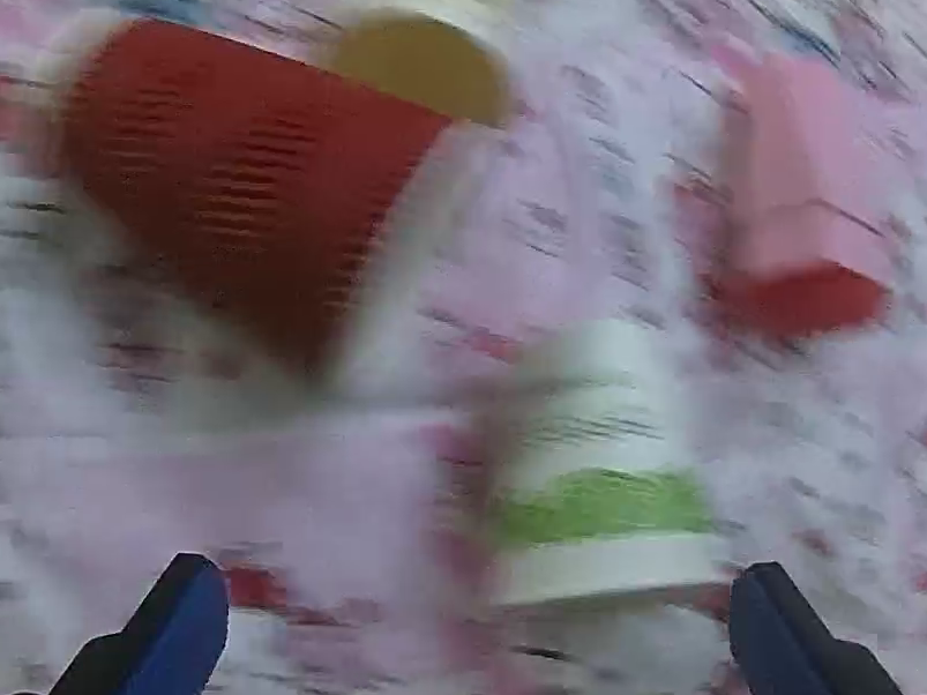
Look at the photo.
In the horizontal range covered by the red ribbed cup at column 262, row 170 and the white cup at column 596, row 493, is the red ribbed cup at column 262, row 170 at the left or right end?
left
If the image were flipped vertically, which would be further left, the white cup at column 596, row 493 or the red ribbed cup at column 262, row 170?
the red ribbed cup
